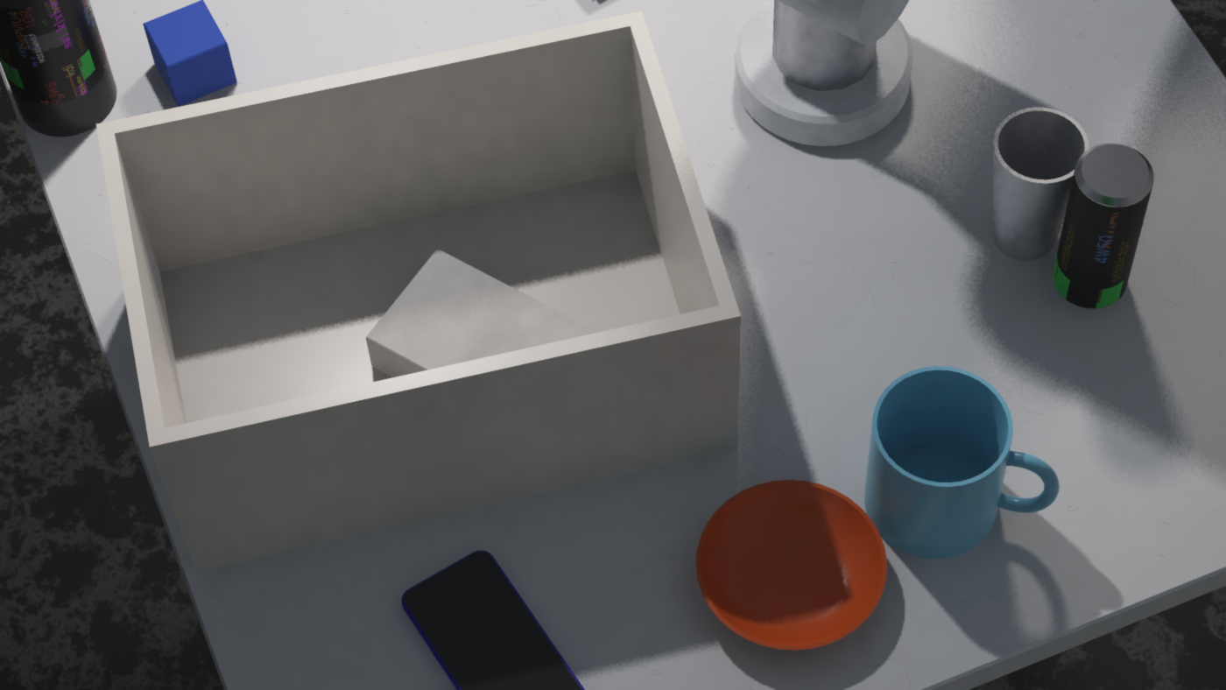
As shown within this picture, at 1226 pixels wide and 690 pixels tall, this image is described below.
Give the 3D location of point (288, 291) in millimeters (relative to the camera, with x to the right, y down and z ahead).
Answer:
(-235, -39, 1816)

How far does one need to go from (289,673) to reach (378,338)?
24.4 centimetres

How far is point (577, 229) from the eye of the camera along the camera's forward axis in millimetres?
1838

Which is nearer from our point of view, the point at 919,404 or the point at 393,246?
the point at 919,404

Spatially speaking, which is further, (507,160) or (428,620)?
(507,160)

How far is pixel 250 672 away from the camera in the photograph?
1.658m

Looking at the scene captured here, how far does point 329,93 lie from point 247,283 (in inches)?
7.30

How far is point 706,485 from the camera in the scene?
1723 millimetres

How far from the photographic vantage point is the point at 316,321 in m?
1.801

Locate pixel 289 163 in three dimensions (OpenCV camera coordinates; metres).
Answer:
(-0.227, -0.128, 1.760)

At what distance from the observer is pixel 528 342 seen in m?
1.740

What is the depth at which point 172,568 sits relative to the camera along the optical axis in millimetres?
2729

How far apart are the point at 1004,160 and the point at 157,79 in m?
0.651

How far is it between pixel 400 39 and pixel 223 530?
18.33 inches

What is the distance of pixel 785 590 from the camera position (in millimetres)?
1674

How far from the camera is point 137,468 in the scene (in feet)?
9.179

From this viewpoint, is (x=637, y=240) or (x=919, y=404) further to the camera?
(x=637, y=240)
